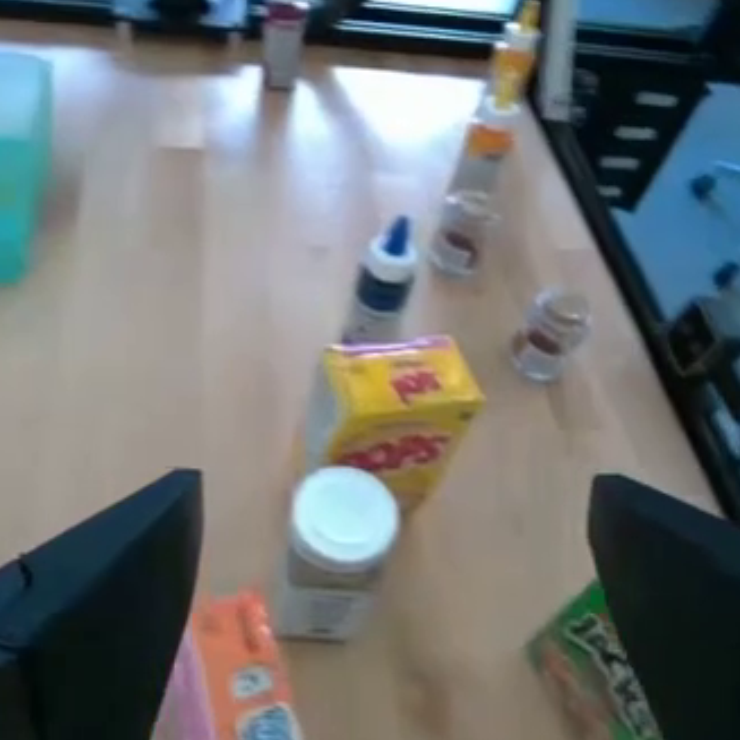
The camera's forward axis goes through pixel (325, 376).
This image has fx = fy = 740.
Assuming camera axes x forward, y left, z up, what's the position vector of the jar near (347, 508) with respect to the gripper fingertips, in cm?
(20.1, 0.1, -3.7)

